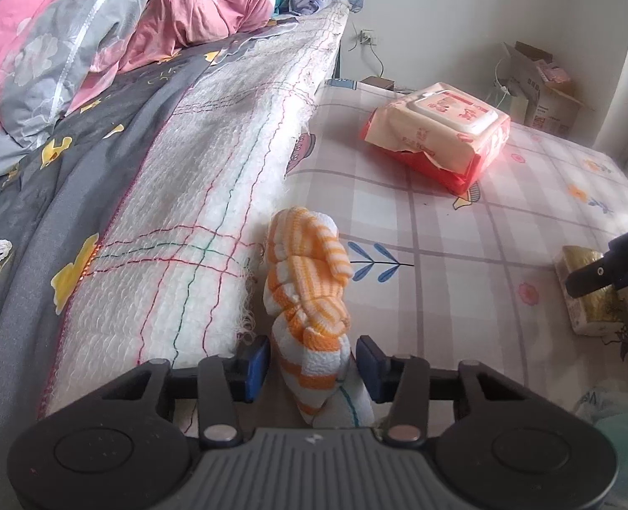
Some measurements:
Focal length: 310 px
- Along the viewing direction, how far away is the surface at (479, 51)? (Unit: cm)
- About 129.6 centimetres
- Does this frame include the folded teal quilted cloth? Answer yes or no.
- No
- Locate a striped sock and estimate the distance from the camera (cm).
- (306, 294), 14.9 centimetres
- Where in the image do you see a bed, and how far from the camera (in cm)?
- (151, 219), 17.7 centimetres
